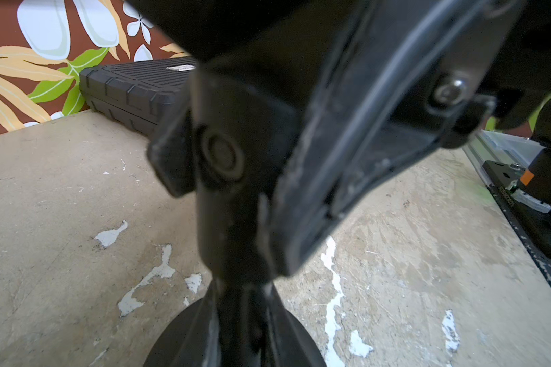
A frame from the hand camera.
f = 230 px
Operator: From fingertips to the black case seen at (131,91), what's the distance?
Robot: 14.1 inches
